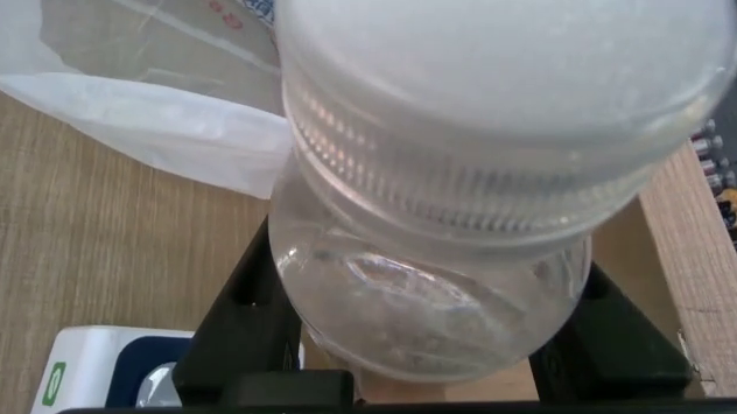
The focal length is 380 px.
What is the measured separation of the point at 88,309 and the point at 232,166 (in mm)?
114

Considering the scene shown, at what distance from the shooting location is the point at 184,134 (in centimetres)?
22.2

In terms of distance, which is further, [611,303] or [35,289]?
[35,289]

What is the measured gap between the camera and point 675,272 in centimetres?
15.7

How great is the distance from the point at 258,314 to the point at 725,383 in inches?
6.64

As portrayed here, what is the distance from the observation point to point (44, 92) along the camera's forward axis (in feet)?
0.647

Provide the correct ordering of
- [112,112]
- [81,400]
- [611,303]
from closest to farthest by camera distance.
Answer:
1. [611,303]
2. [81,400]
3. [112,112]

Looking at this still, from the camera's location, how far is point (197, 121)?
0.220m

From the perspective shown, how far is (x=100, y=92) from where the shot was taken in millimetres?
203

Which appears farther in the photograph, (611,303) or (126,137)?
(126,137)

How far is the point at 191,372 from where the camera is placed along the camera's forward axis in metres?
0.067

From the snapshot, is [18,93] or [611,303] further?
[18,93]

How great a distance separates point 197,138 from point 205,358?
7.32 inches

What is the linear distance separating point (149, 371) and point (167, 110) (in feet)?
0.453

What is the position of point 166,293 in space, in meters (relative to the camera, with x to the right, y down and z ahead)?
(-0.121, 0.052, 0.224)

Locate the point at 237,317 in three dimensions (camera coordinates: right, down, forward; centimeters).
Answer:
(-2.7, 2.3, 7.8)

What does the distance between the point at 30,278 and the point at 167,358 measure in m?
0.082

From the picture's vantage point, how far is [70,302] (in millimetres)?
190

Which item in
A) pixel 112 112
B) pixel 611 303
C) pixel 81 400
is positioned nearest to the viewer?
pixel 611 303

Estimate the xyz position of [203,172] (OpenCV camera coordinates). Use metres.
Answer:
(-0.111, -0.024, 0.253)

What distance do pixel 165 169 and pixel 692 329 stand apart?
11.30 inches

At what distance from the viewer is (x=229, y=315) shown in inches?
3.08

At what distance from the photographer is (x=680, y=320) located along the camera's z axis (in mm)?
150
